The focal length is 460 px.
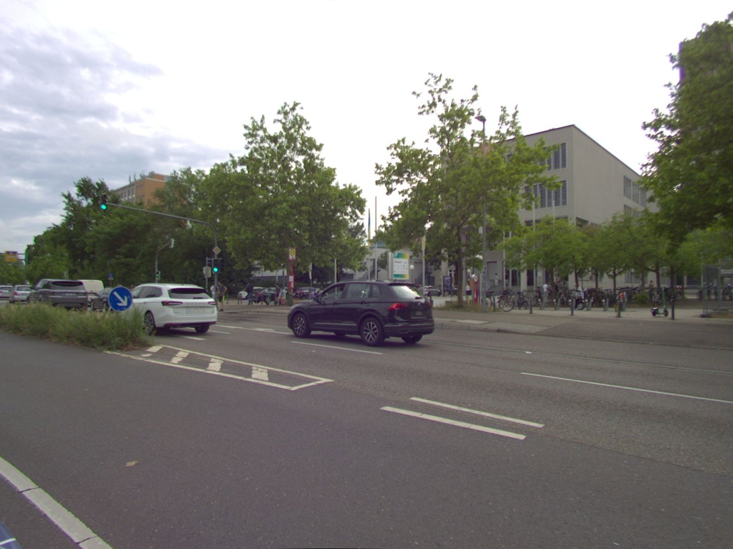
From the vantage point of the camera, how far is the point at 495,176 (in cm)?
1973

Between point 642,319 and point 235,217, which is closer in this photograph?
point 642,319

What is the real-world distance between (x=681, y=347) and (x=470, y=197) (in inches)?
451

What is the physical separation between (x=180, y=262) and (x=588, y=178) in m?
51.9

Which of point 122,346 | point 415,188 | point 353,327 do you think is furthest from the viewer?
point 415,188

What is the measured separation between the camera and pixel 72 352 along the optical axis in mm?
9651

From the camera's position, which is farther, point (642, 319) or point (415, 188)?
point (415, 188)

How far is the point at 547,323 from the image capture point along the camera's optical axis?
639 inches

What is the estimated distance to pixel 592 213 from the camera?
192 feet

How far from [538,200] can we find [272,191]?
1568cm

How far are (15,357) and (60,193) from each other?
75.1 meters

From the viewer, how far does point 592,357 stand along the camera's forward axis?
10073 mm

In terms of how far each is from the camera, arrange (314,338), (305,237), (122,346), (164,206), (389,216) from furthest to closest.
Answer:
(164,206) → (305,237) → (389,216) → (314,338) → (122,346)

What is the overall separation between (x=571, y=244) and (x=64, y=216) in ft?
259

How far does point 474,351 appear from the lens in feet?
34.6

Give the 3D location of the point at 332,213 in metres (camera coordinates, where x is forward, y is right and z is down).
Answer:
(32.16, -2.46, -4.16)

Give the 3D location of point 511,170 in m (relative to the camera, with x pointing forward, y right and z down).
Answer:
(19.43, 5.94, -4.18)

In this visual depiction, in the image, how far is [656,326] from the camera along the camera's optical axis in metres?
15.1

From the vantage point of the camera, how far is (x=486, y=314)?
19.4 meters

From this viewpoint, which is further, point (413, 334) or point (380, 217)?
point (380, 217)

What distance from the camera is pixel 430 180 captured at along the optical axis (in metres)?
24.3

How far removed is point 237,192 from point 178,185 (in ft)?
89.0

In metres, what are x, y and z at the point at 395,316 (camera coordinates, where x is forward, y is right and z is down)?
(10.69, 0.64, 0.95)
